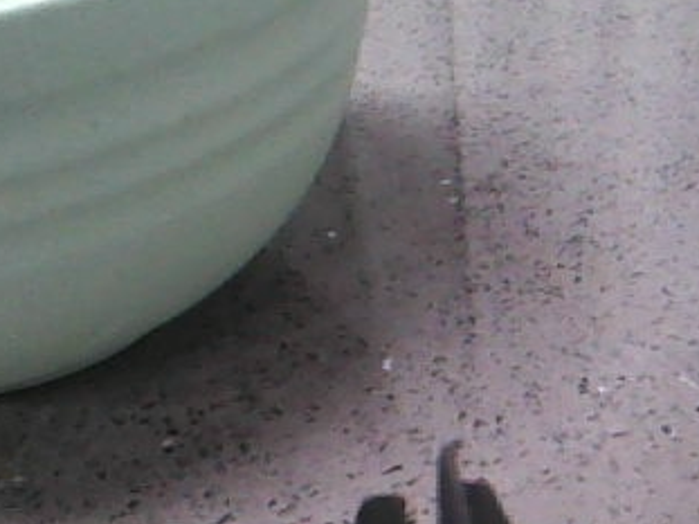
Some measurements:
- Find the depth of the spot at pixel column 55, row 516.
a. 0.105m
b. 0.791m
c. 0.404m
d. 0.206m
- d. 0.206m
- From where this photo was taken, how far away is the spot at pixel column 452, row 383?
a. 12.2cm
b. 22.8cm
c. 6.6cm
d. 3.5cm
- b. 22.8cm
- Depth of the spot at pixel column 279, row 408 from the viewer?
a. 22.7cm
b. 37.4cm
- a. 22.7cm
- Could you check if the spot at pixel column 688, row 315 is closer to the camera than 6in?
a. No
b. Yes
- a. No
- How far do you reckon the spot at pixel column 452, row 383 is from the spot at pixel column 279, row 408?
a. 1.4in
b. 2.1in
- a. 1.4in
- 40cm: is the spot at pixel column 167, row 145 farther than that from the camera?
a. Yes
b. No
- b. No
